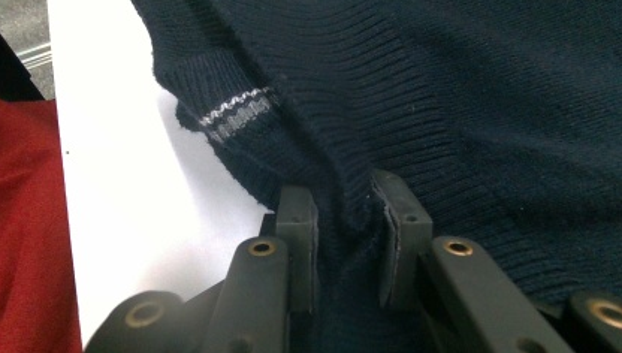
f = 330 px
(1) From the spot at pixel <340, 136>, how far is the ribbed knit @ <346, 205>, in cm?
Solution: 2.2 cm
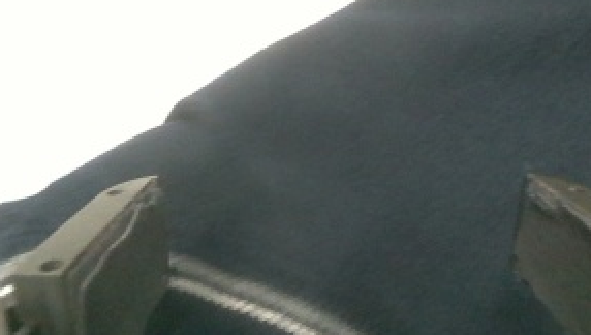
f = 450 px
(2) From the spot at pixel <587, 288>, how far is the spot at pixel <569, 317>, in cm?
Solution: 0.8 cm
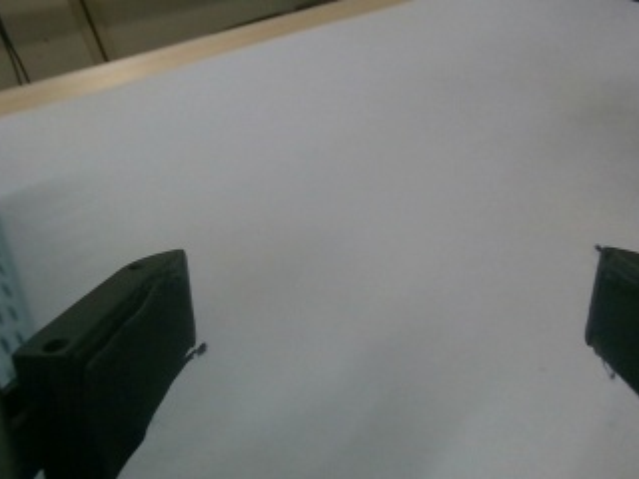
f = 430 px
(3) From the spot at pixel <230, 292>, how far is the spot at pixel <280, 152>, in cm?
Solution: 11.7 cm
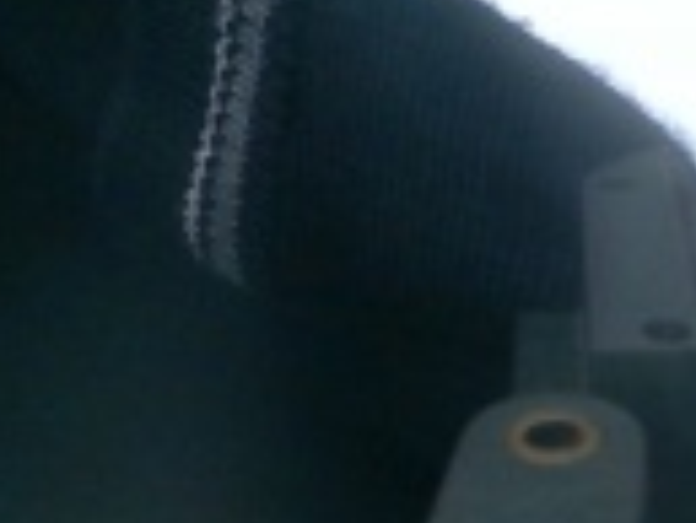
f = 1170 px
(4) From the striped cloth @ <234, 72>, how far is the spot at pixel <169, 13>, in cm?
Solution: 1.2 cm
